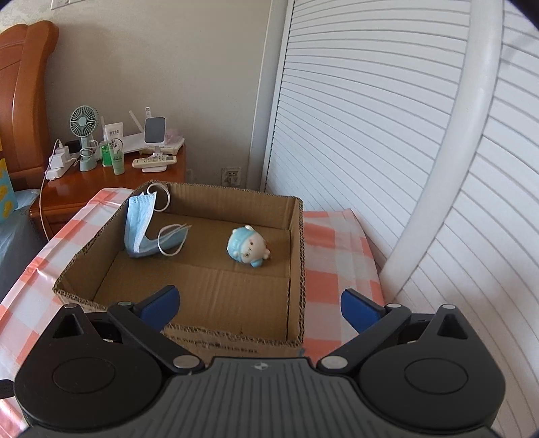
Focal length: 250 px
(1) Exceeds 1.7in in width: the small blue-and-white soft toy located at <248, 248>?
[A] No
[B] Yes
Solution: [B] Yes
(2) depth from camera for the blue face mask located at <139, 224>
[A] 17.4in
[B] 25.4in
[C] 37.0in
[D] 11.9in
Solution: [D] 11.9in
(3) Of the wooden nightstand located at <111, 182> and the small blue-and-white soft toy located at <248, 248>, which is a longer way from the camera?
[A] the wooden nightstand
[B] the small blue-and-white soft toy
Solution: [A] the wooden nightstand
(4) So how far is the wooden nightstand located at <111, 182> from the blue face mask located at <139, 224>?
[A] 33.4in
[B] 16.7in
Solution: [B] 16.7in
